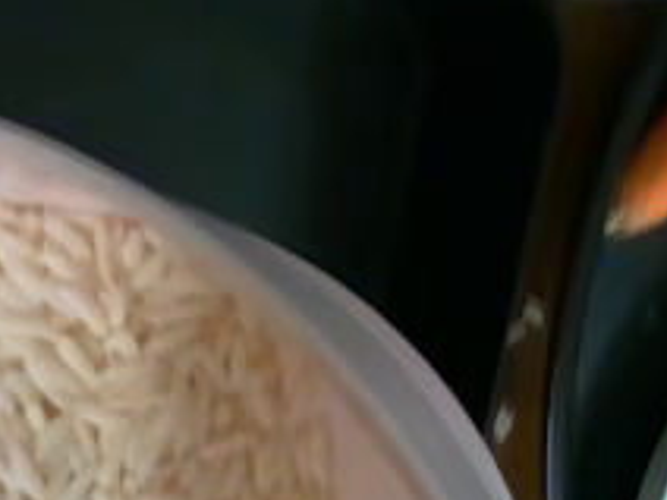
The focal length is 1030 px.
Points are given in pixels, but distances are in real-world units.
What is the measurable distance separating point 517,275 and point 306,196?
0.174 ft

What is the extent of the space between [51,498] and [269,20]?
123 millimetres

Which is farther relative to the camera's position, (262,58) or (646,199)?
(646,199)

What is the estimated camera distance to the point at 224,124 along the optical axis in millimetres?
221

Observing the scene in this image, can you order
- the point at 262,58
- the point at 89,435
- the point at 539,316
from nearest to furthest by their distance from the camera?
the point at 89,435, the point at 262,58, the point at 539,316

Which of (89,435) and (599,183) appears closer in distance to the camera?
(89,435)

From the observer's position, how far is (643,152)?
248 mm

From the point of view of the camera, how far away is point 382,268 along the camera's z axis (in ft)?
0.782

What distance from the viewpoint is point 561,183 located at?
0.246 meters

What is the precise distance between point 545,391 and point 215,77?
0.344 ft

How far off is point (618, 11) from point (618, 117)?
33 millimetres

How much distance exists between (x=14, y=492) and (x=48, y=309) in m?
0.022

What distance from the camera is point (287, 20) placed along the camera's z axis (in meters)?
0.225

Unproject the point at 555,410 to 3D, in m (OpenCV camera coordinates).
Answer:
(0.054, 0.039, 0.243)

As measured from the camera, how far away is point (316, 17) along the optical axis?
22.7 cm

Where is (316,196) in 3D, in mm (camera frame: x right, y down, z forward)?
(-3, -12, 231)

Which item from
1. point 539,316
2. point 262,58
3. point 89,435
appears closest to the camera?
point 89,435

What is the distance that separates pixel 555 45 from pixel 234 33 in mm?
67

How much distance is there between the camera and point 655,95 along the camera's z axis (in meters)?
0.246

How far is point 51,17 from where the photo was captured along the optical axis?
0.207 metres

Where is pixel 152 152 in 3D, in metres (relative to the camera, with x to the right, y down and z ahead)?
(-0.035, -0.019, 0.217)

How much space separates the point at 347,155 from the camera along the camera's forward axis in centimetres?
23.3
